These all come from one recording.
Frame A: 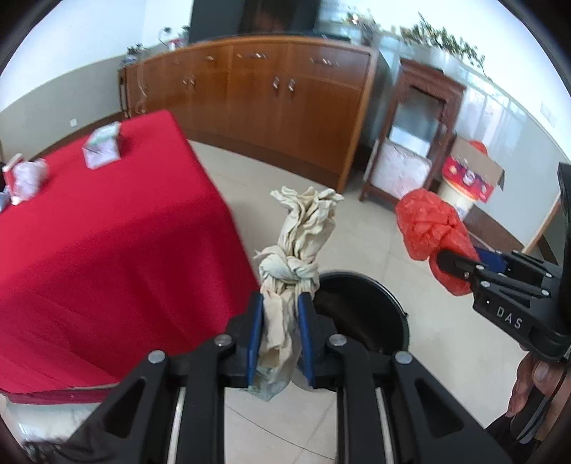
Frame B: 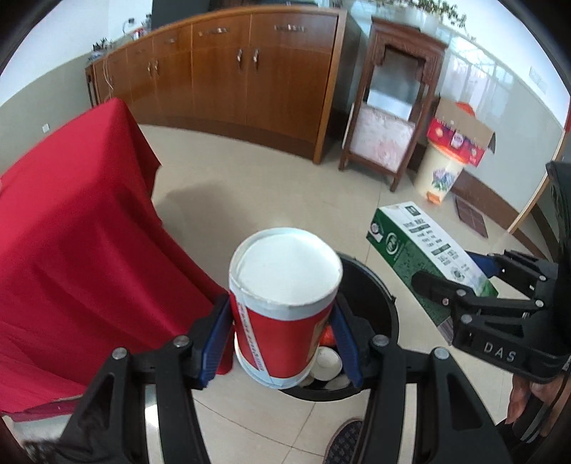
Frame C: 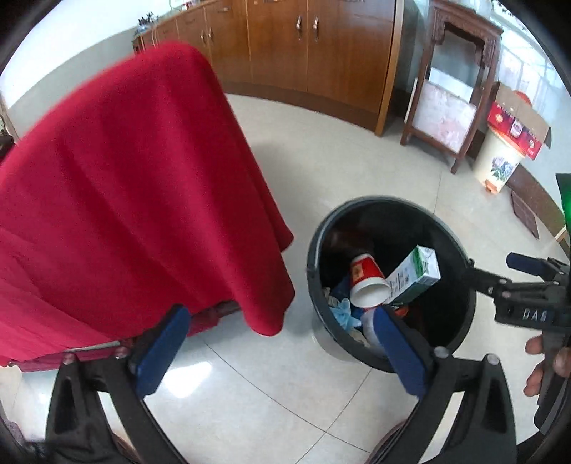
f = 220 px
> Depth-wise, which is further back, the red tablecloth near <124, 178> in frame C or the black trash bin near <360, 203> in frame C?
black trash bin
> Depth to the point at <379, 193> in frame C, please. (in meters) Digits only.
0.631
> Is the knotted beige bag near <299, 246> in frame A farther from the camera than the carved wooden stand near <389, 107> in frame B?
no
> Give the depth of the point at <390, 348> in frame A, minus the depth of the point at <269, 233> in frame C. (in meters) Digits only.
0.137
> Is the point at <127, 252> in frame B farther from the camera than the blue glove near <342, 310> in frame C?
no
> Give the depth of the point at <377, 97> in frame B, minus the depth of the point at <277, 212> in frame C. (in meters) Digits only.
0.535
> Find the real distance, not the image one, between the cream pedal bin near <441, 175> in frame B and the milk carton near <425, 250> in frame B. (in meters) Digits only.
1.023
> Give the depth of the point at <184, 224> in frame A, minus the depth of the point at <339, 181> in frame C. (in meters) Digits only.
-0.484
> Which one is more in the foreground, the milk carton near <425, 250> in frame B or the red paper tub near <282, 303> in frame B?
red paper tub
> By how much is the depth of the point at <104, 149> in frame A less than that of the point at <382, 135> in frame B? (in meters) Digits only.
0.567
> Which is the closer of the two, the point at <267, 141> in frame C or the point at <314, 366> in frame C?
point at <314, 366> in frame C
